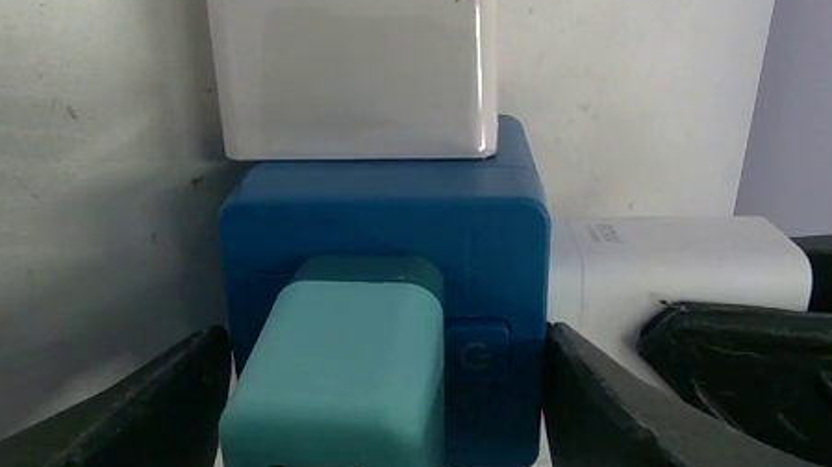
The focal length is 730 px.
Question: If the white adapter at column 617, row 267 were nudged away from the picture's centre line, which way would it travel, left or right?
Answer: right

Question: Should a person facing the camera turn right to look at the white adapter at column 617, row 267?
Answer: no

